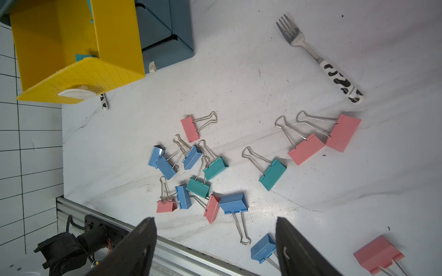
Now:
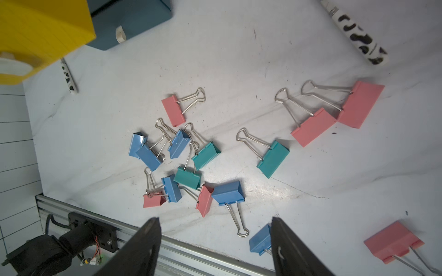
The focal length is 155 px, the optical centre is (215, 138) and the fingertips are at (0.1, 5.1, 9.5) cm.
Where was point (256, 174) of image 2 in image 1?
[258, 187]
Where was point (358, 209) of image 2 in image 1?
[347, 223]
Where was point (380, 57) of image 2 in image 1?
[357, 97]
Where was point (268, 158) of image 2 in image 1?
[268, 173]
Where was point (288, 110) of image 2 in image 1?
[286, 134]
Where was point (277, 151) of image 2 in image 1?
[277, 167]
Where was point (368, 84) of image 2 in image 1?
[349, 117]
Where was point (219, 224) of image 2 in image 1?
[224, 231]
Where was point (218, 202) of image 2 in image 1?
[224, 211]
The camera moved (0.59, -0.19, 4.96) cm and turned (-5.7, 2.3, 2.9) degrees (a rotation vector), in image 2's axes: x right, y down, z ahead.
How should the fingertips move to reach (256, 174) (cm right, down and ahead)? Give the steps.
Same point in image 1: (258, 187)
Lens distortion: small
With the camera's turn undone = (258, 187) rotated by (5.7, -2.3, -2.9) degrees = (252, 168)
Disparity in y = 168 - 174 = -6 px, too small to triangulate
Depth by eye ≈ 25.5 cm
Right of the camera ≈ 6.9 cm
Down from the camera ≈ 5.6 cm
From the fingertips = (right, down, depth) - fingertips = (6.9, 5.6, 25.5) - (0.1, 5.1, 9.5) = (6.8, 0.5, 16.0) cm
Between the fingers? no
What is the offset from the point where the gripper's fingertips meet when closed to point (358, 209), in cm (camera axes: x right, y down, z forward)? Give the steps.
Same point in image 1: (347, 223)
Lens distortion: small
With the camera's turn undone = (347, 223) rotated by (5.7, -2.3, -2.9) degrees = (335, 196)
Disparity in x = 335 - 358 = -23 px
Pixels from centre = 335 - 215 = 120 px
Depth = (focal length * move right - pixels from centre * move ahead) / disparity = (155 * 0.59 - 120 * 4.96) / (-23) = (91.45 - 595.2) / (-23) = -503.75 / (-23) = 21.9 cm
Right of the camera ≈ 20.4 cm
Down from the camera ≈ 9.5 cm
From the fingertips = (right, down, depth) - fingertips = (20.4, 9.5, 21.9) - (0.1, 5.1, 9.5) = (20.3, 4.4, 12.4) cm
Between the fingers? no
